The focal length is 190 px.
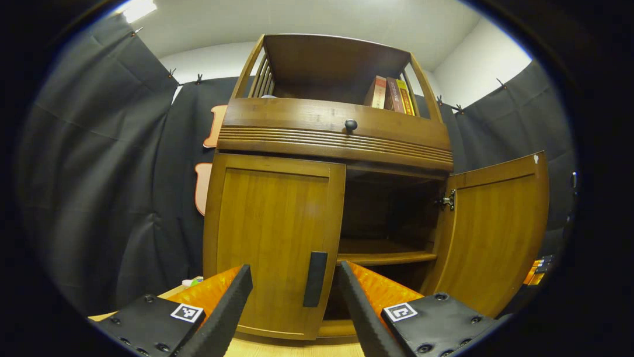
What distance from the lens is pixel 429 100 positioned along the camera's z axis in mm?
451

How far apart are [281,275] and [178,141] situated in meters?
0.960

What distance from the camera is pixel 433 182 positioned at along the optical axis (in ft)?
1.469

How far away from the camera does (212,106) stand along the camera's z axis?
86.7cm

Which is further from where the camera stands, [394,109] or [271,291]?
[394,109]

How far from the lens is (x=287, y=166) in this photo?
351 millimetres

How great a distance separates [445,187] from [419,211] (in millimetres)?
141

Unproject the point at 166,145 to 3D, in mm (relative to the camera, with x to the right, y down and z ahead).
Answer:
(-811, -211, 758)

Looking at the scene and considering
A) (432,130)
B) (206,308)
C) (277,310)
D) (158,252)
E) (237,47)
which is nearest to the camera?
(206,308)

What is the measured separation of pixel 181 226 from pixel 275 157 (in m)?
0.862

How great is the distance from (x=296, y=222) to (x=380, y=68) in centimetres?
74.5

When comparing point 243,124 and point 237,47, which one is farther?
point 237,47

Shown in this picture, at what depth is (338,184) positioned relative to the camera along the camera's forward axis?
0.354 metres

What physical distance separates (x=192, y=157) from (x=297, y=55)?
75.9 centimetres

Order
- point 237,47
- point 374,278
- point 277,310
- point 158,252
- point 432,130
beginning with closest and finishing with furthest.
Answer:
point 374,278
point 277,310
point 432,130
point 158,252
point 237,47

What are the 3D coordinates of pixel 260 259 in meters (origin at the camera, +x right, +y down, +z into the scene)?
(-0.107, 0.180, 0.323)

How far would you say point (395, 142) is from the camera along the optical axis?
1.223 feet

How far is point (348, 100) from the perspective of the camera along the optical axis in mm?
771

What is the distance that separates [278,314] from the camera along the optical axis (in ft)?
1.002

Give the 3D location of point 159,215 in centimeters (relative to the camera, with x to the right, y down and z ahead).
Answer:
(-81.4, 22.3, 69.7)

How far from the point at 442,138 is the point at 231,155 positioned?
1.632 ft

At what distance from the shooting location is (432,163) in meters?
0.371

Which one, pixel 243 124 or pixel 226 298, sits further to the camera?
pixel 243 124
